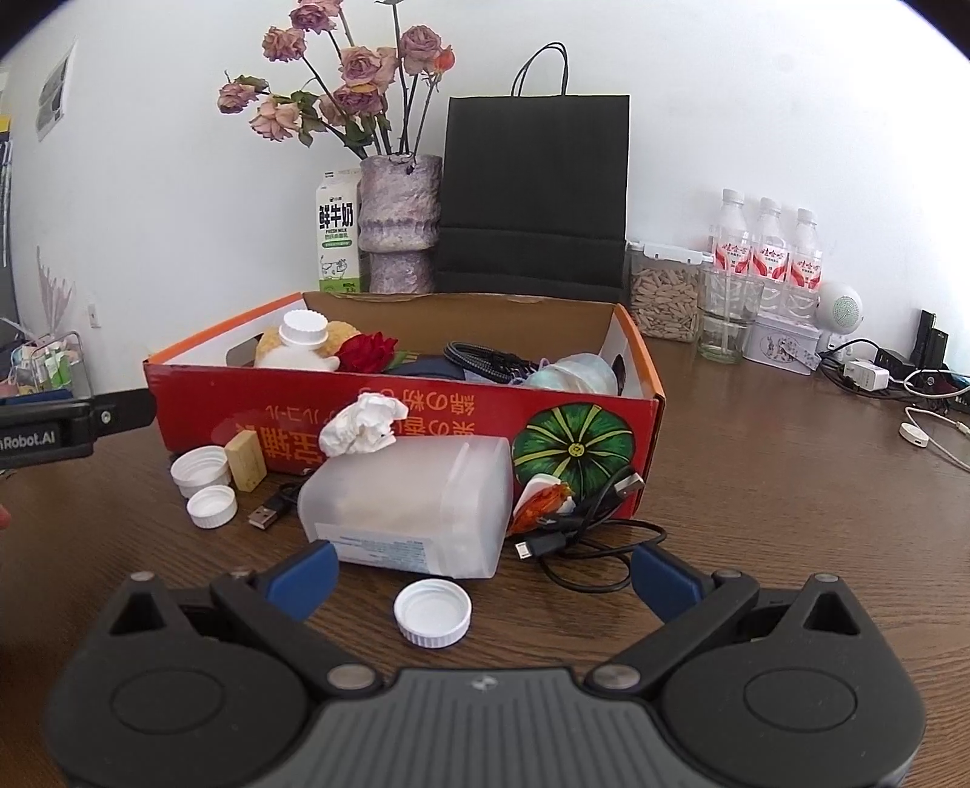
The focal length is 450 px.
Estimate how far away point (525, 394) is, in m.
0.206
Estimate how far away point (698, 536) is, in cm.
22.1
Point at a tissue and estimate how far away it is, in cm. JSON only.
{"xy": [362, 428], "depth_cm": 18.8}
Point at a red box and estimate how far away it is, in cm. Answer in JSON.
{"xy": [207, 392], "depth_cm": 24.0}
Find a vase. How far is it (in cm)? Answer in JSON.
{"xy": [399, 187], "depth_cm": 56.0}
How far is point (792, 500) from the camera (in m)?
0.246
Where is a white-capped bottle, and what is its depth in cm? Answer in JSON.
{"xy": [769, 261], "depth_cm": 51.6}
